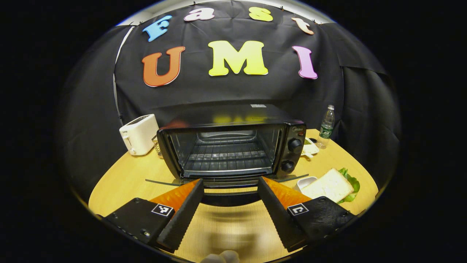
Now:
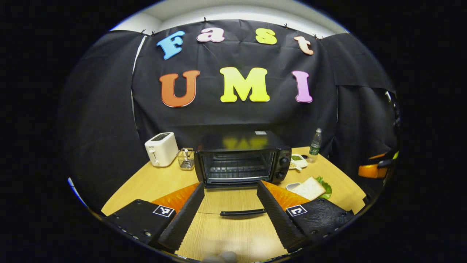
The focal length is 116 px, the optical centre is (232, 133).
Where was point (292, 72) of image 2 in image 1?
[293, 47]
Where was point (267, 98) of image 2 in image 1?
[265, 71]
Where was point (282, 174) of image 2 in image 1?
[291, 165]
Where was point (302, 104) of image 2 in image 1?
[306, 80]
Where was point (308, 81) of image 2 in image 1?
[311, 57]
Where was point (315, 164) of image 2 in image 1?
[327, 150]
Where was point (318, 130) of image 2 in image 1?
[330, 107]
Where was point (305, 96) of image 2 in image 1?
[309, 72]
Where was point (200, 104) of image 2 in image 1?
[186, 80]
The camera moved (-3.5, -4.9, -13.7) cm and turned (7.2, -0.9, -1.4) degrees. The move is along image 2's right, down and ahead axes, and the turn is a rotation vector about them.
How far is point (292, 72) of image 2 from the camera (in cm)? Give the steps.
In image 1: (293, 47)
Lens distortion: too large to triangulate
Estimated depth ≈ 68.4 cm
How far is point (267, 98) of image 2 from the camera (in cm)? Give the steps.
In image 1: (265, 71)
Lens distortion: too large to triangulate
Estimated depth ≈ 76.0 cm
